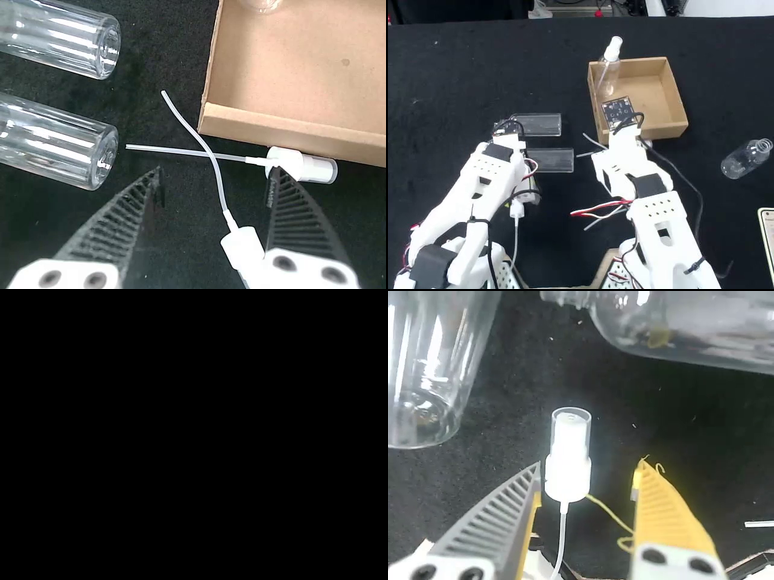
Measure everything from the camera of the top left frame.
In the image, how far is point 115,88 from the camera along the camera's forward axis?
201 millimetres

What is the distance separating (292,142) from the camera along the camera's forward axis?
0.164 metres

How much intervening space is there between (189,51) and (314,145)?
0.366 feet

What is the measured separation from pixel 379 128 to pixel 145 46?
0.182 metres

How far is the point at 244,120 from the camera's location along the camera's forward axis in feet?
0.476

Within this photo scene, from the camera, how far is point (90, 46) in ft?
0.547

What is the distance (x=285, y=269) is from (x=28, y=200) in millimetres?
171

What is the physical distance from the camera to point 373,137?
0.141 m

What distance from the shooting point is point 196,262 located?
180 millimetres

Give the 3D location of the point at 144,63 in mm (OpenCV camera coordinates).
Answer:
(-34, -58, 205)

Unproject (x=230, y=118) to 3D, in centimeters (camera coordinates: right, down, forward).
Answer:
(2.2, -1.2, 14.4)

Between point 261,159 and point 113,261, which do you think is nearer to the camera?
point 113,261

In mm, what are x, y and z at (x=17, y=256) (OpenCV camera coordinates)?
(-112, 75, 177)

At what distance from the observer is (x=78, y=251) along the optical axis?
3.20 inches

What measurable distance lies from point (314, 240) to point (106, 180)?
13.9cm

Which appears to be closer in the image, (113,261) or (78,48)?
(113,261)

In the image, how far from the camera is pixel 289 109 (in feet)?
0.656

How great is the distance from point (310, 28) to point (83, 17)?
6.46 inches

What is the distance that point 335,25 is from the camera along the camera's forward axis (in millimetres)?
212

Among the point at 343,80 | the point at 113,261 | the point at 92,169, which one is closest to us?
the point at 113,261

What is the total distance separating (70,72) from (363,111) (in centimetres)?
21.6

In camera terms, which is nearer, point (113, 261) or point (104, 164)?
point (113, 261)

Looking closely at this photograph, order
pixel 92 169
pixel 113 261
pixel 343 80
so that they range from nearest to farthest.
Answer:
pixel 113 261 < pixel 92 169 < pixel 343 80
